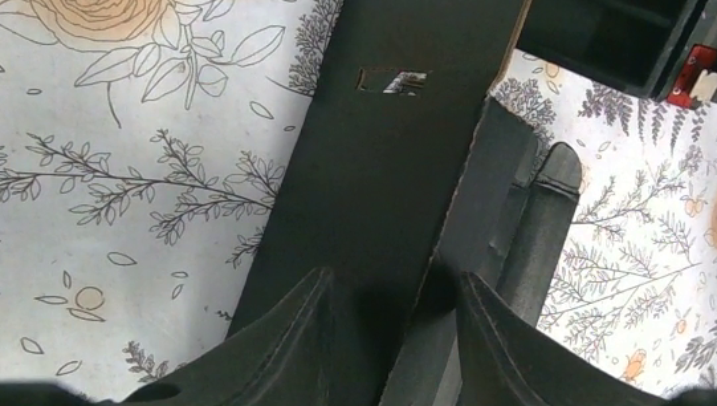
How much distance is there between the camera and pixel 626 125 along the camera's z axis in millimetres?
279

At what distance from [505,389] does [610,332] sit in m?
0.257

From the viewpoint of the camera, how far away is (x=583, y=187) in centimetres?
27.1

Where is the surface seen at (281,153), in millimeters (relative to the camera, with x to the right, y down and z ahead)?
(-25, -17, 194)

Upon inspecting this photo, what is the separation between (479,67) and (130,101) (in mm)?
100

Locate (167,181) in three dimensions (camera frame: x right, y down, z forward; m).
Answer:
(-0.057, -0.007, 0.178)

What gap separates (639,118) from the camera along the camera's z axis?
0.284m

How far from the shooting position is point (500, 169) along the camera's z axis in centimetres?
14.6

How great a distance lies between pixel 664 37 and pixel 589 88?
96mm

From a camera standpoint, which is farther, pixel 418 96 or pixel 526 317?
pixel 526 317

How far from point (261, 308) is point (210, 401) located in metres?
0.116

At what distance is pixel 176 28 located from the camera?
0.172 m

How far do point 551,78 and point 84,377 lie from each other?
21.2cm

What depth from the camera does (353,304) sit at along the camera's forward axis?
153mm

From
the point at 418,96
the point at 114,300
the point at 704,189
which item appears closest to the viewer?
the point at 418,96

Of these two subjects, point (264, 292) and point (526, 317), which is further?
point (526, 317)

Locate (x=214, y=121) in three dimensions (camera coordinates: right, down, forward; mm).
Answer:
(-44, -25, 182)

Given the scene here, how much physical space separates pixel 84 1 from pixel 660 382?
0.355 metres

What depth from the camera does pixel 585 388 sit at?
2.83 inches

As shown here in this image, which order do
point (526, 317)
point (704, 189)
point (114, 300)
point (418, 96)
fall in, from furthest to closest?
point (704, 189), point (526, 317), point (114, 300), point (418, 96)

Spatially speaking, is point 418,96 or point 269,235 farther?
point 269,235

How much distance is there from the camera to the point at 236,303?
195mm

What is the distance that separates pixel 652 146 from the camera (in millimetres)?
292
